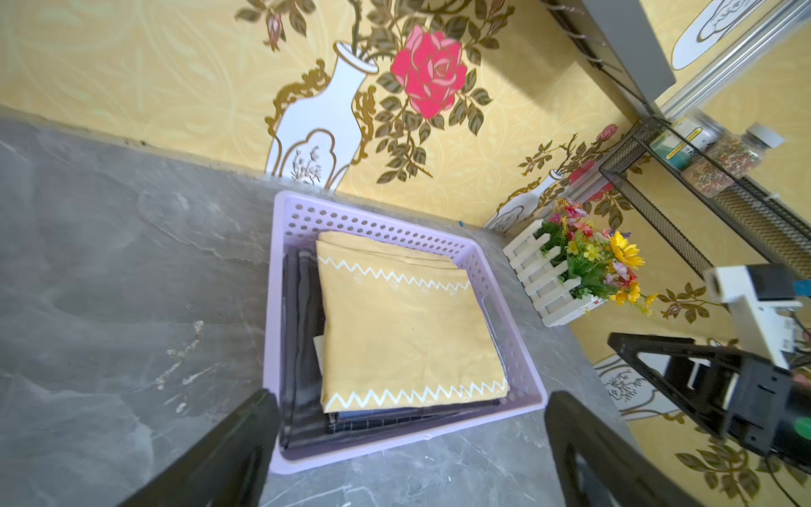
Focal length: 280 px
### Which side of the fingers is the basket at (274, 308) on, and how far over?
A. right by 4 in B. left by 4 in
B.

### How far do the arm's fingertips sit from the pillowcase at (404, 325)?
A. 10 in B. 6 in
A.

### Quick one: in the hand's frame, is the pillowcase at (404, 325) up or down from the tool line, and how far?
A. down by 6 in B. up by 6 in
A.

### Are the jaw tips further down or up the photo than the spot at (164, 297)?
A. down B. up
A.

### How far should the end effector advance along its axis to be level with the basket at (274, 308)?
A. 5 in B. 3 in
A.

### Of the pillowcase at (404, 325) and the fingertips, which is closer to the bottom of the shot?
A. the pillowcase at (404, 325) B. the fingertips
B.

